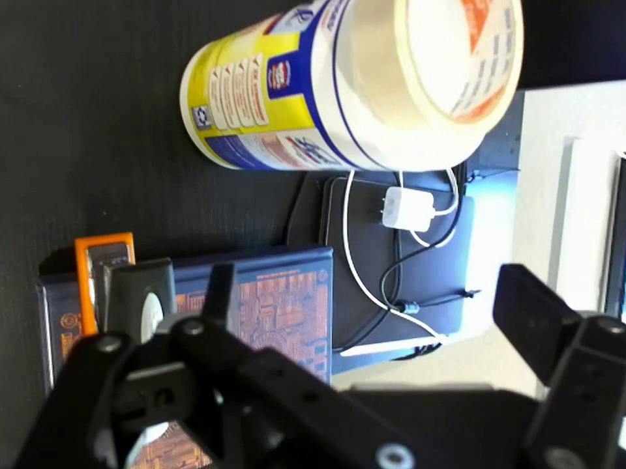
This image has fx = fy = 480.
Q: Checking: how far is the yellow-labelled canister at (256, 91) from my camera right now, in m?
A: ~0.289 m
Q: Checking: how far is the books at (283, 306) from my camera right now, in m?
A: ~0.396 m
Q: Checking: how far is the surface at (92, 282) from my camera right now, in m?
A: ~0.276 m
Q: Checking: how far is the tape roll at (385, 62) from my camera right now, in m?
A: ~0.212 m
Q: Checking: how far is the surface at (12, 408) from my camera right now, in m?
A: ~0.322 m
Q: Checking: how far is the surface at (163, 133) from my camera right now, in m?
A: ~0.376 m
